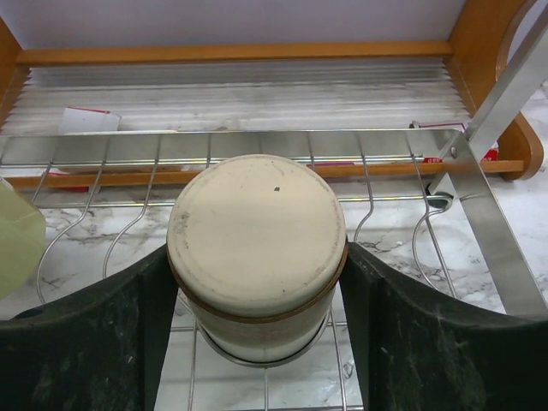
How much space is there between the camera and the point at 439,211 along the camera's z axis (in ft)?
0.91

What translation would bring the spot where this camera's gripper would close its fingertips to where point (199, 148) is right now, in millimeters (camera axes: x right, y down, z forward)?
(-47, -60, 90)

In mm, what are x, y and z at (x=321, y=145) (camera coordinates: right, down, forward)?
(32, -43, 237)

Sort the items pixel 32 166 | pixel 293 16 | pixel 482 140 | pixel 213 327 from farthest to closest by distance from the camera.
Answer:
pixel 293 16 → pixel 32 166 → pixel 482 140 → pixel 213 327

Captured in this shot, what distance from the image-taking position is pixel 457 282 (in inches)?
9.74

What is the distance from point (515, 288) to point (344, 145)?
0.13 meters

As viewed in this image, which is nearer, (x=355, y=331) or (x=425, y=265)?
(x=355, y=331)

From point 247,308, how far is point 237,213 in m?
0.03

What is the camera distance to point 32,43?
0.35 m

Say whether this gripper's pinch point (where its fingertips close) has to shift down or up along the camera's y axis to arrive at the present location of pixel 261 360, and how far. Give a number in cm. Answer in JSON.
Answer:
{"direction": "down", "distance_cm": 4.7}

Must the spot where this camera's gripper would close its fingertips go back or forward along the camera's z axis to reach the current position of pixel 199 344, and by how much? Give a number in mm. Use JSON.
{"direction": "forward", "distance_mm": 73}

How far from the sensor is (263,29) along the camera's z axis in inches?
14.14

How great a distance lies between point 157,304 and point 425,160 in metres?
0.24

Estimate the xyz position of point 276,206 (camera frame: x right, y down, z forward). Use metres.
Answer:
(0.000, 0.000, 0.123)

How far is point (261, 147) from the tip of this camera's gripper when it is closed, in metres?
0.11

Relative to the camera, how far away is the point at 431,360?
0.07 meters

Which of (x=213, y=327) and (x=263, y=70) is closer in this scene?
(x=213, y=327)

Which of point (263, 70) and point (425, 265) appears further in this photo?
point (263, 70)

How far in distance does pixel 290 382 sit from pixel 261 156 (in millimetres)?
151

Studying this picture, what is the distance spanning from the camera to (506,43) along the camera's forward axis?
30.1 centimetres

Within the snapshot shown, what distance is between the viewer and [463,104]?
0.34 metres

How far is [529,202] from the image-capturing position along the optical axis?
287mm

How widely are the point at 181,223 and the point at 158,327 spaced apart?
0.04 metres

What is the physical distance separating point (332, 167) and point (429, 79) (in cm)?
18.9

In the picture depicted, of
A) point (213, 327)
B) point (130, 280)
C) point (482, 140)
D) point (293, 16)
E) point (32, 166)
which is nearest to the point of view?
point (130, 280)

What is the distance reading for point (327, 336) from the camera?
0.23 metres

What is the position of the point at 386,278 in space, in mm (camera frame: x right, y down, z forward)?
(32, 21, 97)
